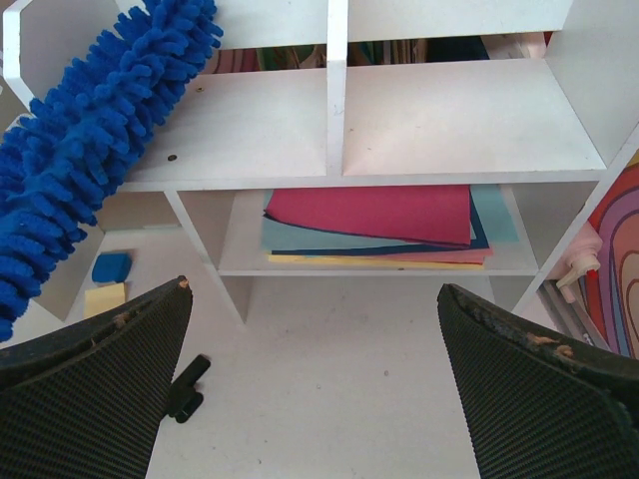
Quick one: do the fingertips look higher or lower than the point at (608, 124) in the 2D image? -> Lower
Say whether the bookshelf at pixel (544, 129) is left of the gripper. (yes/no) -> No
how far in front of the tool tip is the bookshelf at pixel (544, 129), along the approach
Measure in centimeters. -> 18 cm
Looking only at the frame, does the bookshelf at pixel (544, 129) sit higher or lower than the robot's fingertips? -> Higher
